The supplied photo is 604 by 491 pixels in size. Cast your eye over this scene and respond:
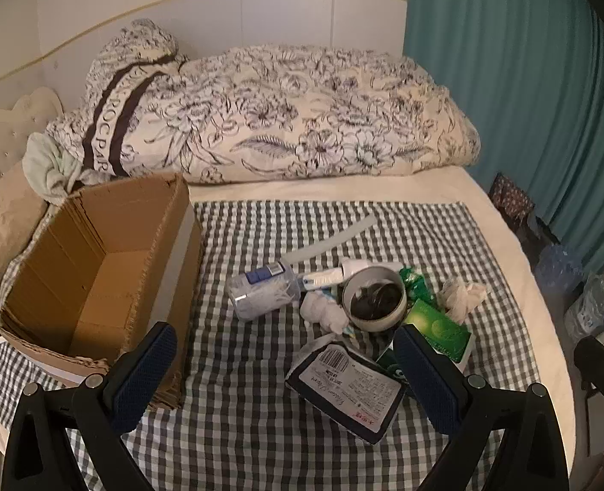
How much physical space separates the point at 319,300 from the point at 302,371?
0.10 metres

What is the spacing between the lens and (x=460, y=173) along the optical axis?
2.129ft

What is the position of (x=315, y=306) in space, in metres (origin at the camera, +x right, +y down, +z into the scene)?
(0.018, 0.076, 0.325)

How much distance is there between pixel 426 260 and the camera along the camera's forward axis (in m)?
0.42

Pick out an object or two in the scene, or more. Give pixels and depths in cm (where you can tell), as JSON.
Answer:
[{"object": "rolled floral quilt", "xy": [278, 116], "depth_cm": 52.1}, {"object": "cardboard box", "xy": [93, 274], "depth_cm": 36.5}, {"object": "bed", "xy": [487, 197]}, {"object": "checked cloth", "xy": [252, 428], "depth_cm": 24.1}, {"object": "dark flat packet", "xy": [346, 390], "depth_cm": 23.2}]

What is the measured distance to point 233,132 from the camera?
1.645 ft

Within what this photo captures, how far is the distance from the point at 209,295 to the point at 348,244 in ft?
0.80

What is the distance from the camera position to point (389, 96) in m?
0.58

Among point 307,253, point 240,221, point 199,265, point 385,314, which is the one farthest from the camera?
point 240,221

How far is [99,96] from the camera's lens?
1.437ft

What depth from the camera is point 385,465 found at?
0.21m

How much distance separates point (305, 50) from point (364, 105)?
28.3 centimetres

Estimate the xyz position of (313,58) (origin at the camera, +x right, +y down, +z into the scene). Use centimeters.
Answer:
(4.3, -54.7, 63.2)

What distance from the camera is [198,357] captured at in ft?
0.98

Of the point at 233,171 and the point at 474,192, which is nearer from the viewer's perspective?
the point at 233,171

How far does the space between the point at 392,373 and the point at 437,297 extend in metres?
0.17

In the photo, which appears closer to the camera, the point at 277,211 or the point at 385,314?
the point at 385,314

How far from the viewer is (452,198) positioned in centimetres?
55.2
